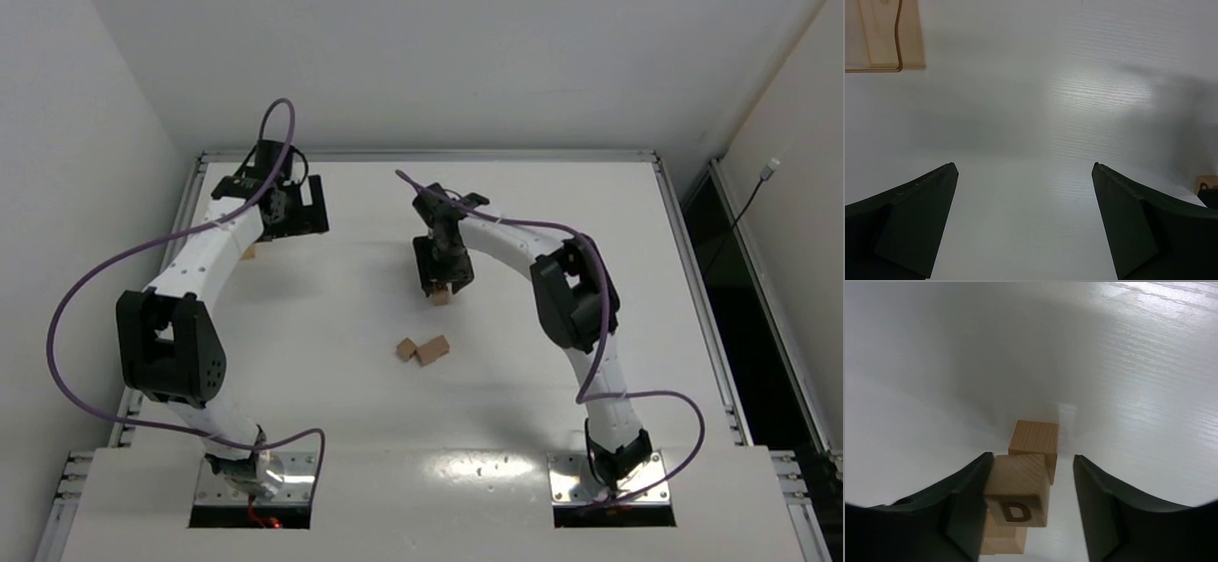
- Is the tray at column 880, row 35 positioned less than 370 mm from the arm's fingertips? (Y/N)
- Y
